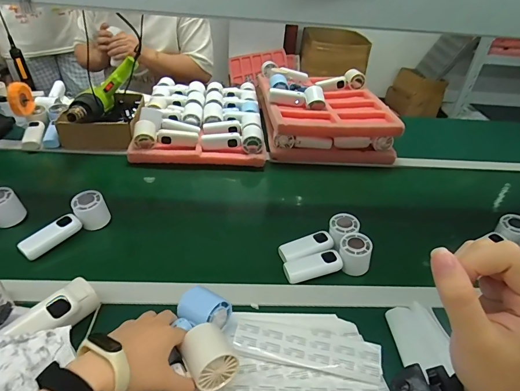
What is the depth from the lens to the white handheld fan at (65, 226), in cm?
63.0
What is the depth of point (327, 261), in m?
0.593
